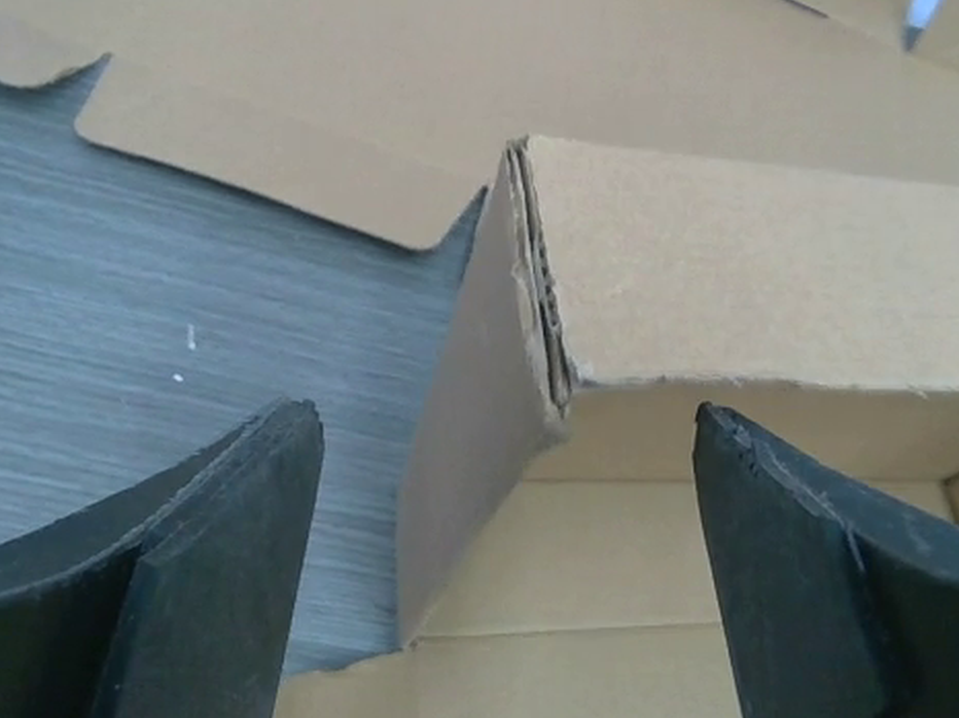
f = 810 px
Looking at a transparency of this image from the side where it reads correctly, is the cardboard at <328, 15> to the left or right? left
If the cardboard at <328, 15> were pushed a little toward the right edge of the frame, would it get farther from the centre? no
